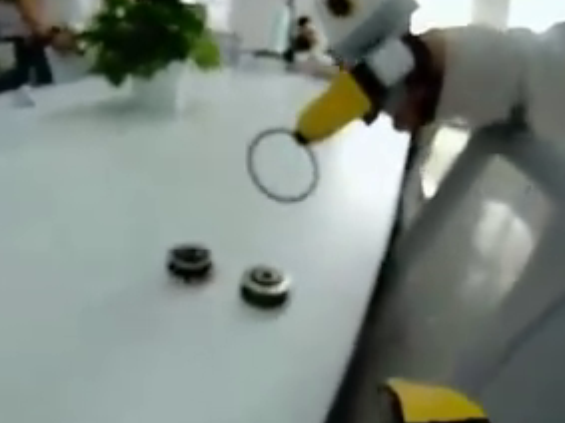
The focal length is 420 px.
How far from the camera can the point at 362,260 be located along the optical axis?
0.45 m

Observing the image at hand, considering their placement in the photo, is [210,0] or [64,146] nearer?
[64,146]

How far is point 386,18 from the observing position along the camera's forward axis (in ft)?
0.97

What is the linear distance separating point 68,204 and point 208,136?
396mm

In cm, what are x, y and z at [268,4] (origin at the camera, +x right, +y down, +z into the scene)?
(-5.5, -255.8, 488.9)

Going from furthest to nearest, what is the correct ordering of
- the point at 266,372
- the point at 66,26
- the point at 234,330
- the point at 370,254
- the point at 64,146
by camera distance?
the point at 66,26 → the point at 64,146 → the point at 370,254 → the point at 234,330 → the point at 266,372

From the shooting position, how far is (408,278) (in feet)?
1.41

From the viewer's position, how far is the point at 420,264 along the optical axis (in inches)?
16.80

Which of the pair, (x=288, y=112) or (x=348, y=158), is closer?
(x=348, y=158)

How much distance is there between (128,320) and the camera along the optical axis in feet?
1.01

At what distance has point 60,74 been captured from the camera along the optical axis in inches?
55.01

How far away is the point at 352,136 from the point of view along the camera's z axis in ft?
3.14

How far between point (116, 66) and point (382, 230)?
0.72 meters

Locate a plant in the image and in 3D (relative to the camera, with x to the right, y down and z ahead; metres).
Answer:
(142, 38), at (-0.299, -0.393, 0.863)

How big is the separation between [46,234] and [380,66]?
363 millimetres

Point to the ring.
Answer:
(284,166)

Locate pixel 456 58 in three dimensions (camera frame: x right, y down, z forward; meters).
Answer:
(0.147, -0.117, 0.309)

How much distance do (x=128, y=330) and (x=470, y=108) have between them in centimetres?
33.0

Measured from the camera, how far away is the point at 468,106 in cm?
33.1
